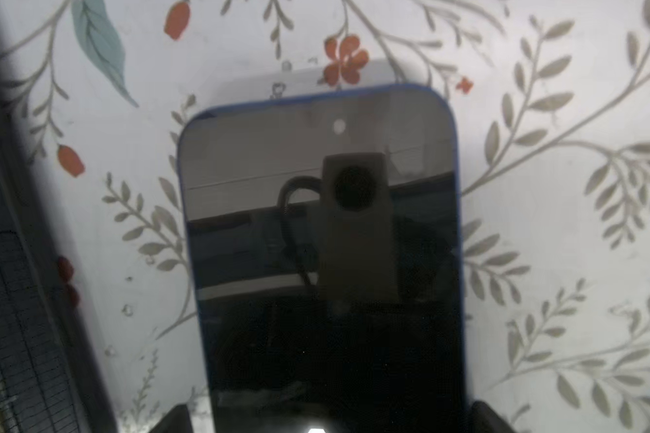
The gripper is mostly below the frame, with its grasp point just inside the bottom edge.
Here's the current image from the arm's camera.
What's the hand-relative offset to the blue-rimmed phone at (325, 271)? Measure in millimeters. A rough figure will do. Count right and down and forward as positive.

0, -42, 10

